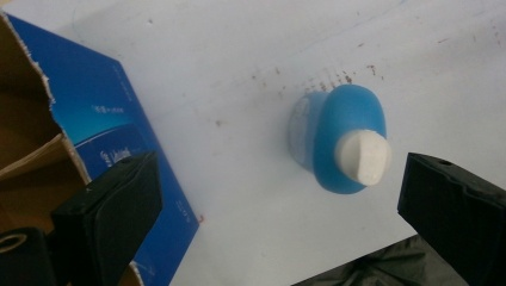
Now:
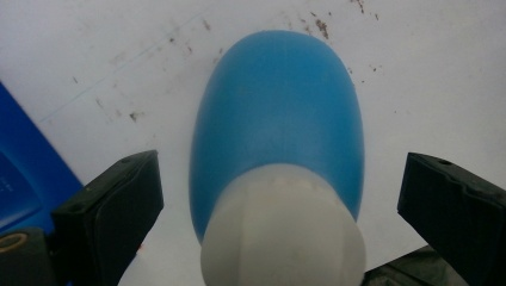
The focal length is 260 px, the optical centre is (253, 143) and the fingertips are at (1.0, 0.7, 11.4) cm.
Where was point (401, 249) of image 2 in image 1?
[393, 238]
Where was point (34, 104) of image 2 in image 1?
[151, 107]
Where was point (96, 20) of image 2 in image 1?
[207, 60]
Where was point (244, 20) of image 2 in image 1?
[301, 71]
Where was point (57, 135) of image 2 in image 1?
[162, 130]
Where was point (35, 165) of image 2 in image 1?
[151, 147]
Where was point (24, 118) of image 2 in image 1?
[144, 116]
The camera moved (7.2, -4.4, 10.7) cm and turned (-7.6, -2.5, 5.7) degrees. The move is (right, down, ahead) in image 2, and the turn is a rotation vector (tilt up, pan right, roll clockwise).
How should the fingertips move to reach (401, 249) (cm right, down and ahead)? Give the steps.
In image 1: (393, 238)
Lens distortion: small
With the camera's turn undone = (393, 238) rotated by (7.6, 2.5, -5.7) degrees = (410, 188)
Shift in y = 188 - 249 = -61 px
Pixels from centre = 188 - 143 = 45 px
Depth = (focal length × move down - pixels from centre × move ahead) / shift = (260 × (-4.4) - 45 × 10.7) / (-61) = (-1144 - 481.5) / (-61) = -1625.5 / (-61) = 26.6 cm
Right of the camera ≈ 15.3 cm
Down from the camera ≈ 11.0 cm
Offset = (right, down, depth) - fingertips = (15.3, 11.0, 26.6) - (1.0, 0.7, 11.4) = (14.3, 10.3, 15.2) cm
If I closed now, would that point be between the fingertips? no
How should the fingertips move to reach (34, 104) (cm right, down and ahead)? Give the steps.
In image 1: (151, 107)
Lens distortion: small
With the camera's turn undone = (151, 107) rotated by (7.6, 2.5, -5.7) degrees = (157, 82)
Shift in x = 157 - 34 = 123 px
Pixels from centre = 157 - 253 = -96 px
Depth = (focal length × move right - pixels from centre × move ahead) / shift = (260 × 7.2 - (-96) × 10.7) / 123 = (1872 - (-1027.2)) / 123 = 2899.2 / 123 = 23.6 cm
Right of the camera ≈ -20.1 cm
Down from the camera ≈ -3.6 cm
Offset = (right, down, depth) - fingertips = (-20.1, -3.6, 23.6) - (1.0, 0.7, 11.4) = (-21.1, -4.3, 12.2) cm
If I closed now, would that point be between the fingertips? no
